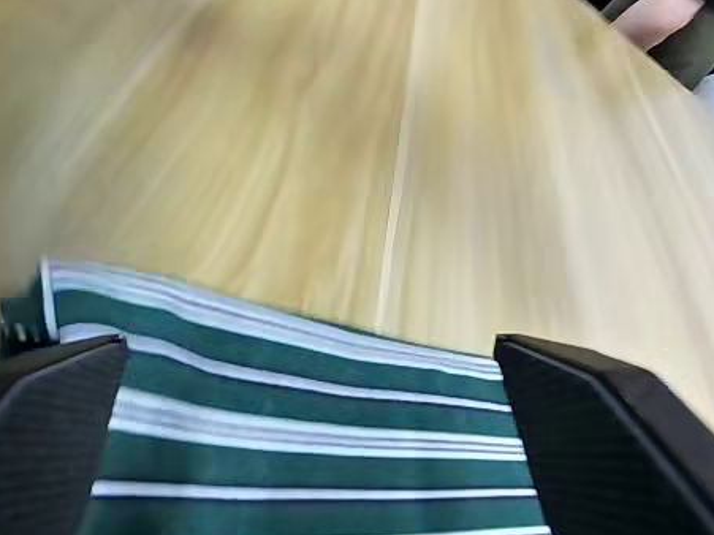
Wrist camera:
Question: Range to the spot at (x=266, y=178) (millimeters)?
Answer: Around 232 mm.

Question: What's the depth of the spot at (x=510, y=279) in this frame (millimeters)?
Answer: Roughly 298 mm from the viewpoint.

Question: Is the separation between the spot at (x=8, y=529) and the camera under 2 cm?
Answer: no

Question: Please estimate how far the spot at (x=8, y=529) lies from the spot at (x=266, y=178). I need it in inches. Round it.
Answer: Around 8 in, point to point.

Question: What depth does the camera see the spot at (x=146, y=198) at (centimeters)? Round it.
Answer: Its depth is about 19 cm.

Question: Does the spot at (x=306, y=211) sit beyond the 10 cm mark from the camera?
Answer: yes

